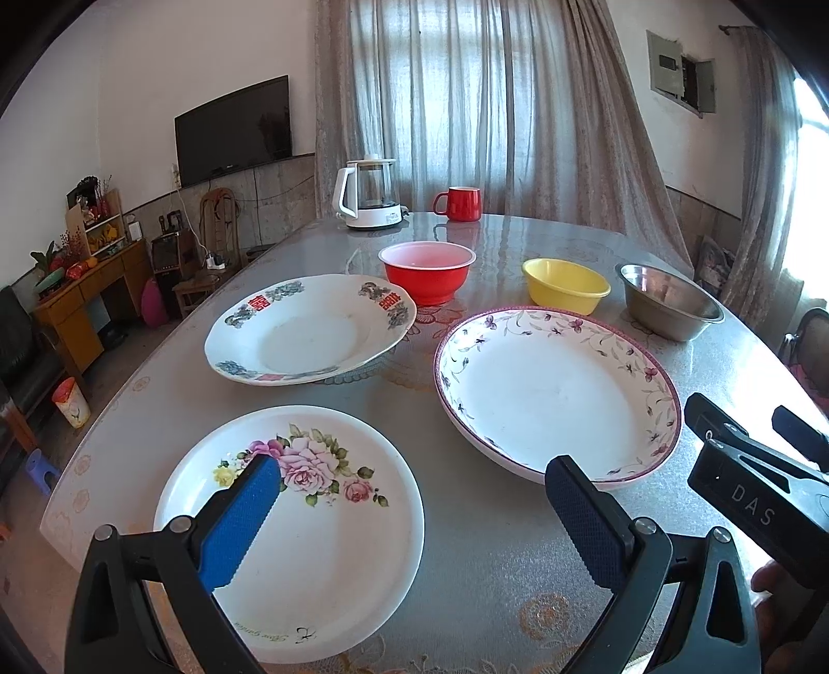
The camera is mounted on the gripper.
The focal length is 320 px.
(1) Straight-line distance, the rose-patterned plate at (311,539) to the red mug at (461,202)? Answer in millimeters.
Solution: 763 millimeters.
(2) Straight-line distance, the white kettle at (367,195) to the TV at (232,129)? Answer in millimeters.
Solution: 1827 millimeters.
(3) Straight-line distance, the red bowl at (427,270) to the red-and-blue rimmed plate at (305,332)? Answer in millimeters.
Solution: 138 millimeters.
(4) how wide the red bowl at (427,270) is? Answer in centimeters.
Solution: 9.0 centimeters.
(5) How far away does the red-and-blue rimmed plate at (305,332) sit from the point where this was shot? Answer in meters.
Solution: 0.309 meters.
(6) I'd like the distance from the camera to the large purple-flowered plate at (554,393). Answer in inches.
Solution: 9.2 inches.
